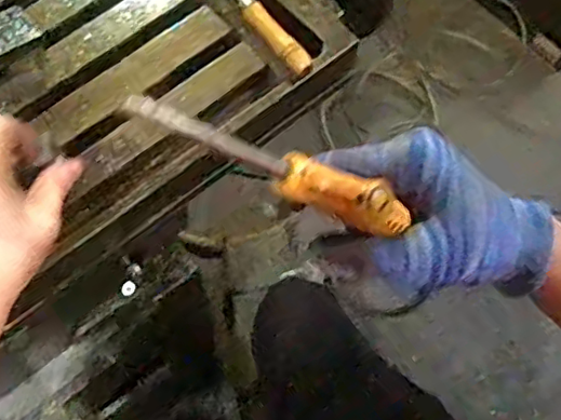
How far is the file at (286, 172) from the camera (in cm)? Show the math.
Opposite edges: (125, 112), (412, 216)
Real size ~ 12.1 cm
Size in pixels = sqrt((412 - 125)**2 + (216 - 112)**2) = 305 px
Focal length ~ 640 px
Distance = focal length * real size / size in pixels = 640 * 12.1 / 305 = 25.4 cm
